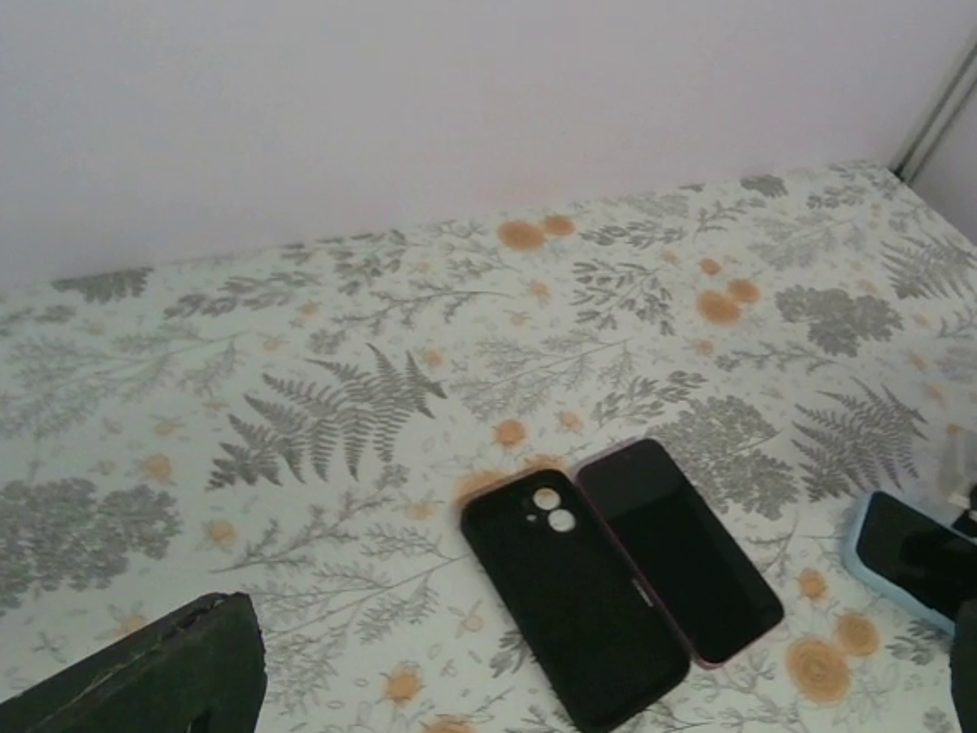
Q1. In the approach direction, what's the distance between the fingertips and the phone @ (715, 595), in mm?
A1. Approximately 275 mm.

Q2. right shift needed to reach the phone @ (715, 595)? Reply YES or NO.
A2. YES

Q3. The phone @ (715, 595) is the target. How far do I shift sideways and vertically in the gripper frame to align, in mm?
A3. Right 67 mm and down 241 mm.

